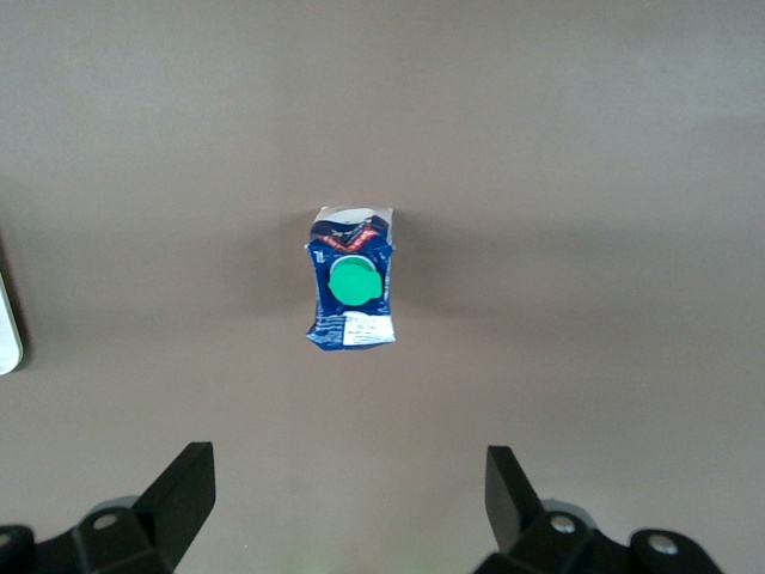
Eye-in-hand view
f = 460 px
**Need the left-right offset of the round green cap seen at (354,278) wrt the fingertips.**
left 8 millimeters

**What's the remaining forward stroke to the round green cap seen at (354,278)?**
148 millimeters

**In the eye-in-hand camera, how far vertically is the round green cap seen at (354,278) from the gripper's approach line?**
up 50 millimeters

